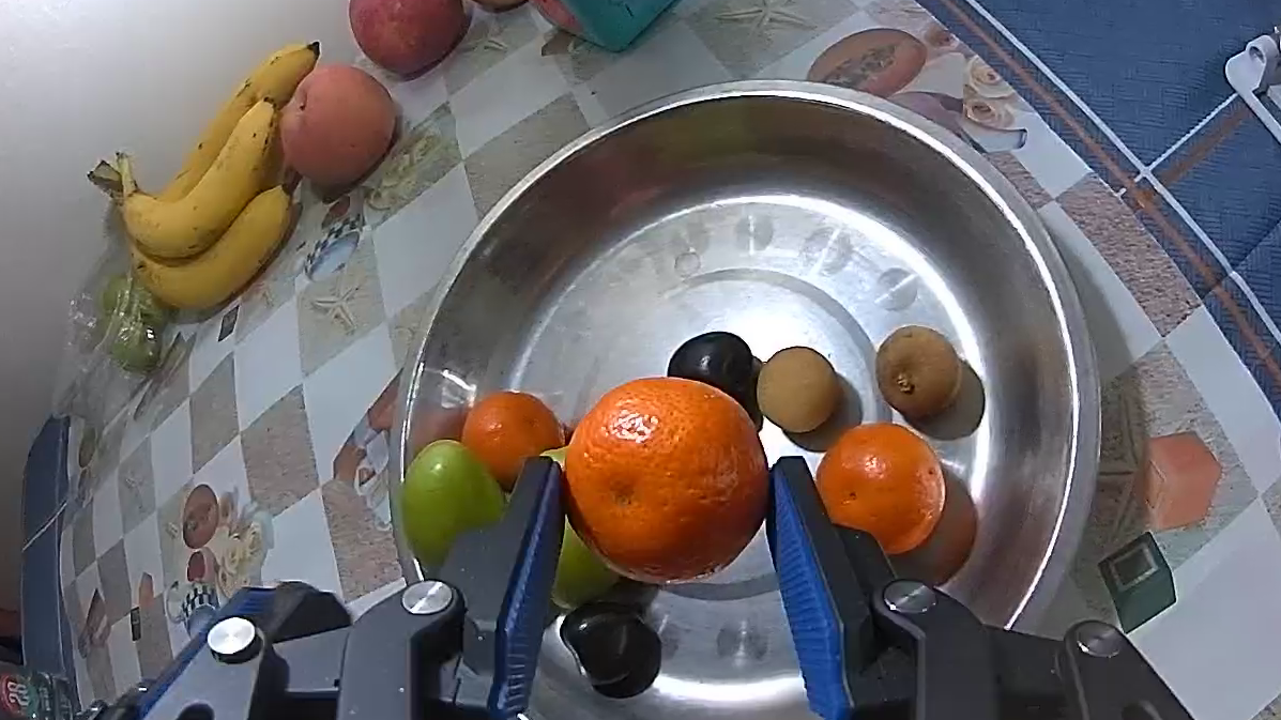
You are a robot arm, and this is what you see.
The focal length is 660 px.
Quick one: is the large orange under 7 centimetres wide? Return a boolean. true
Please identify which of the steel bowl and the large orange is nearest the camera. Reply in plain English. Closer: the large orange
